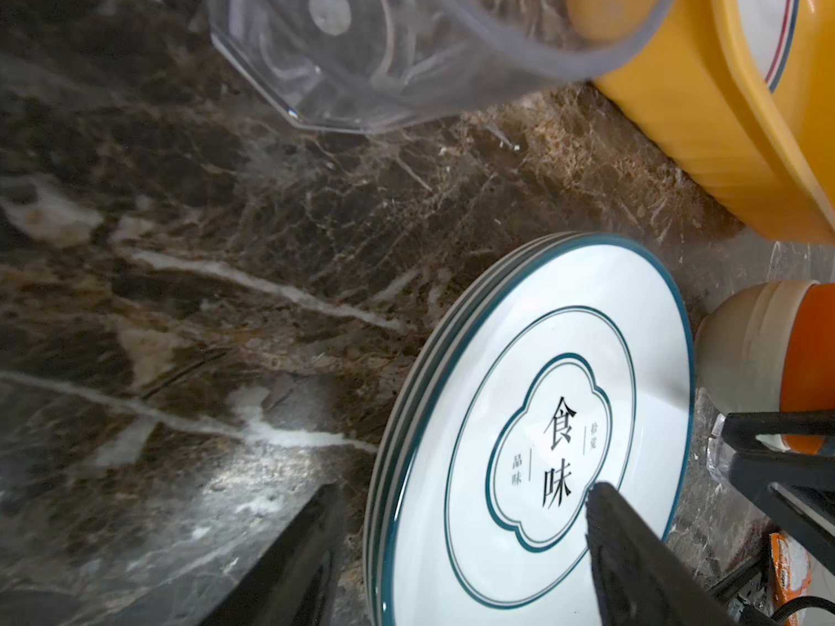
Swinging the camera left or right: which one points it more at the marble at (204,271)?
Options: right | left
left
For someone behind the camera facing the same way, is the marble at (204,271) on their right-hand side?
Options: yes | no
no
